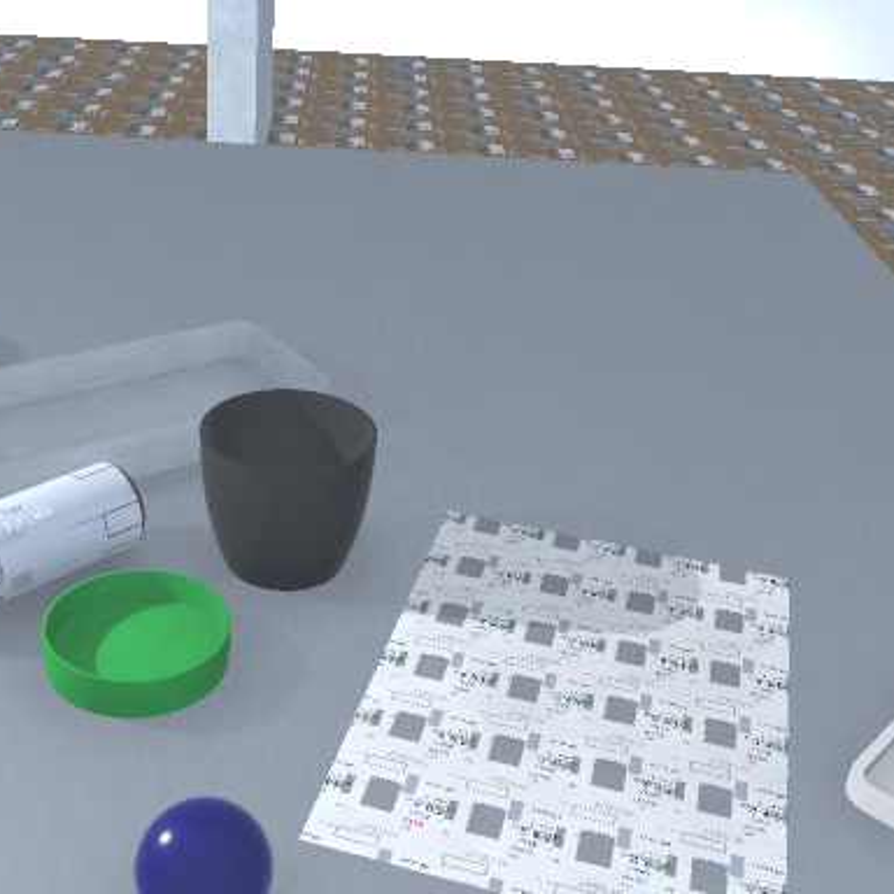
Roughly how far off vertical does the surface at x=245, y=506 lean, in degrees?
4
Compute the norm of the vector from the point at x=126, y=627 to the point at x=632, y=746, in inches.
11
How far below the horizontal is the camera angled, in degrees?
29
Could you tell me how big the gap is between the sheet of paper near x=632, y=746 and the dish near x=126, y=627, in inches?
3
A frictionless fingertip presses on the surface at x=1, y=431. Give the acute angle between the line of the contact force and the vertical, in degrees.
0
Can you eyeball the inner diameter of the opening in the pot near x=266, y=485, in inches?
4
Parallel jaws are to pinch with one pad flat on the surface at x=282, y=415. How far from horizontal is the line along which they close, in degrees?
2
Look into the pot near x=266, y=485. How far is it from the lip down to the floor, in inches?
3
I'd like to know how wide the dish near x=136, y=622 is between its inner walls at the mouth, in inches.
4
